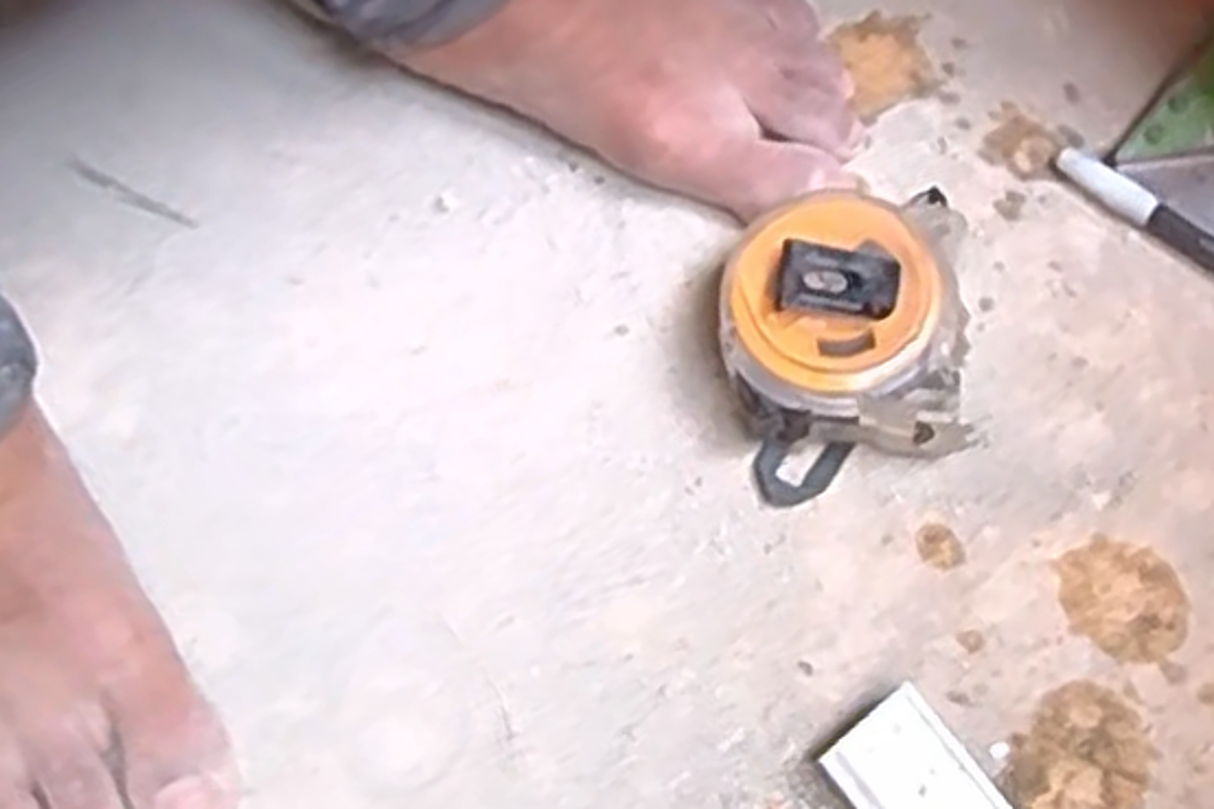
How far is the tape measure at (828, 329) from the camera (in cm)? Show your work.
Opposite edges: (816, 191), (816, 499)
Real size ≈ 9.5 cm
Size in the image = 499 - 191 = 308 px
Focal length ≈ 1400 px
Distance = focal length × real size / size in the image = 1400 × 9.5 / 308 = 43.2 cm
